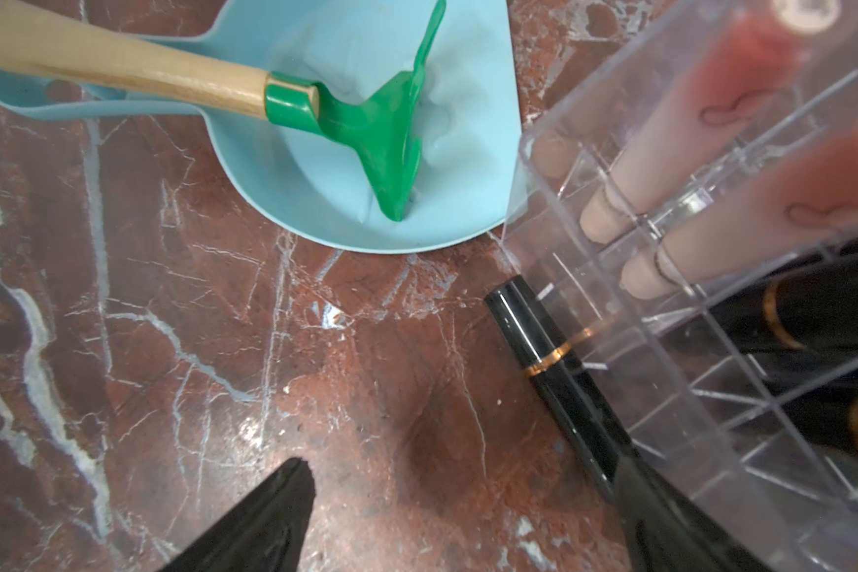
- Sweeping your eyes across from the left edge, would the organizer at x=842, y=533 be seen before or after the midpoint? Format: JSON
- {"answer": "after"}
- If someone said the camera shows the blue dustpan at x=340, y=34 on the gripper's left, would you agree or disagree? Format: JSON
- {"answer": "agree"}
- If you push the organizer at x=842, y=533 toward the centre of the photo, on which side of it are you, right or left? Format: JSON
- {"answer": "right"}
